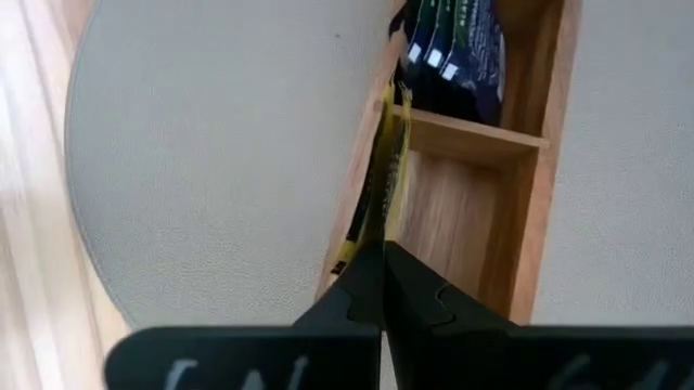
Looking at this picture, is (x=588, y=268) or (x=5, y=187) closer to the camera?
(x=588, y=268)

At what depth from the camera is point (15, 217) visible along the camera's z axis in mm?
195

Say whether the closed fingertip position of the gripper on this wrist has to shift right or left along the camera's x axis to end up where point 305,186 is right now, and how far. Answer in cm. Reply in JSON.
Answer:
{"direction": "left", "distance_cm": 3.4}

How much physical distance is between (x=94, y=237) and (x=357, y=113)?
16.0cm

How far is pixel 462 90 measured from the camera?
5.24 inches

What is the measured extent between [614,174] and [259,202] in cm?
18.9

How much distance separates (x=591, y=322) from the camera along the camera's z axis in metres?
0.171

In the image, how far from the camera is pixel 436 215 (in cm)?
17.5

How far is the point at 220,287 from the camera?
18.2cm

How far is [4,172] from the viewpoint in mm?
200

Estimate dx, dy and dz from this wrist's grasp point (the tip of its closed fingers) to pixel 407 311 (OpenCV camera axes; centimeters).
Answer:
(0.2, 0.4, -3.8)

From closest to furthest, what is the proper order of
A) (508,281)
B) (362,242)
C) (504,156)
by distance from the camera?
1. (362,242)
2. (508,281)
3. (504,156)

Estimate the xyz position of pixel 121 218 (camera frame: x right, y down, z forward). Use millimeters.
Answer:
(-125, 11, 191)

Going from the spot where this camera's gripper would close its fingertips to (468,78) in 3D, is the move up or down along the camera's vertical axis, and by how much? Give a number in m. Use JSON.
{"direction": "up", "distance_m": 0.064}

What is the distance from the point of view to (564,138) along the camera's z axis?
18.8 centimetres

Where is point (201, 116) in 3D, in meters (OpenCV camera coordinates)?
(-0.085, -0.047, 0.200)

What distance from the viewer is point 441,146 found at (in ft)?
0.541

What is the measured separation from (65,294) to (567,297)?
261mm

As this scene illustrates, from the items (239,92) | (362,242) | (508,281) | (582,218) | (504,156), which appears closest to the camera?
(362,242)

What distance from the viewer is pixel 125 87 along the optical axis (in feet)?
0.673

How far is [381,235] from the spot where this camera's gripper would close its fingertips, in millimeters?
7

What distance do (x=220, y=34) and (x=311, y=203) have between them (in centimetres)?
11.7

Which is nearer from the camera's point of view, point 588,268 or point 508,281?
point 508,281

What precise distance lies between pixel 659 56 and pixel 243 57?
236mm

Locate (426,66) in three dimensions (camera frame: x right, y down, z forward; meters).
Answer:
(0.027, -0.046, 0.122)

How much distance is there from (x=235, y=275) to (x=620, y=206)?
204mm

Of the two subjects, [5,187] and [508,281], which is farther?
[5,187]
